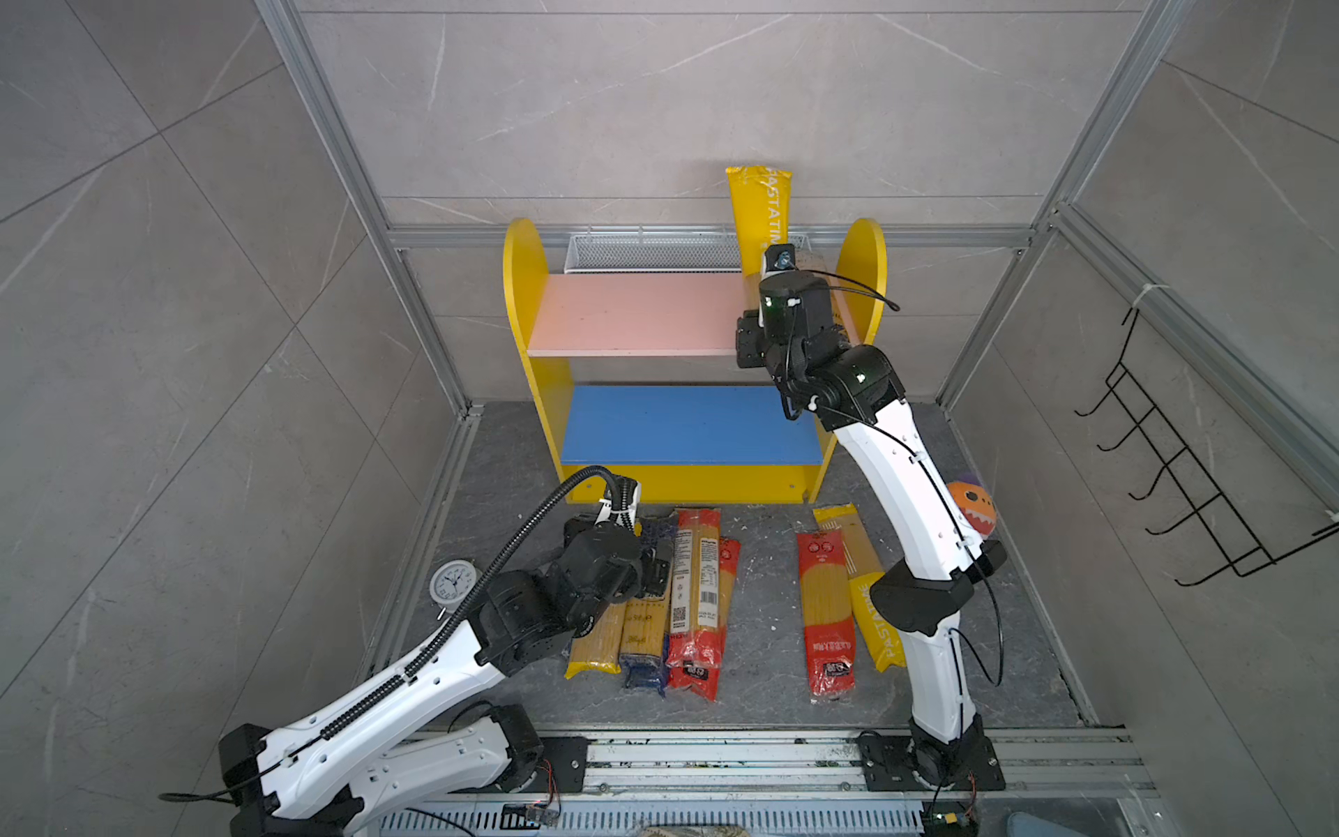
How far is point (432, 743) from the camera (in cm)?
56.9
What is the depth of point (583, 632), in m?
0.526
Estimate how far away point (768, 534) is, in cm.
100.9
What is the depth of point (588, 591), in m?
0.503
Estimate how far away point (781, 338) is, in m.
0.527
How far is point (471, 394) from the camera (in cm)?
125.6
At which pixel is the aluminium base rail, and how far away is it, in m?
(819, 784), 0.746 m
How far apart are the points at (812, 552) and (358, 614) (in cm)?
82.5
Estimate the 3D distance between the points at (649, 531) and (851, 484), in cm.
44.6
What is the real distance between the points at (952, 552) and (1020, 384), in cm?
71.7
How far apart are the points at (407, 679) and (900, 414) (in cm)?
50.6
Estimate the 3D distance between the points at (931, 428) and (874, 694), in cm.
64.2
